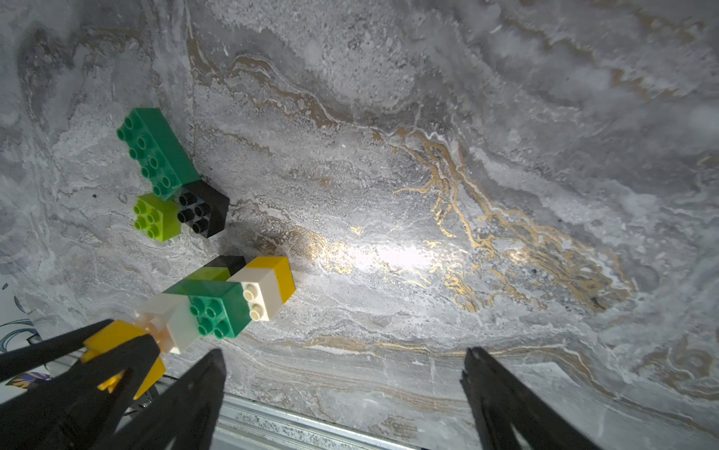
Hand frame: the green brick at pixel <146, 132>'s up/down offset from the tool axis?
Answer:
6 cm up
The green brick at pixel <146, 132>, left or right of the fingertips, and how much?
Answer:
16 cm to the left
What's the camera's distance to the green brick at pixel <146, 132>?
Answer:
20 cm
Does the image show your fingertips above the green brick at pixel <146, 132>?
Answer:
no
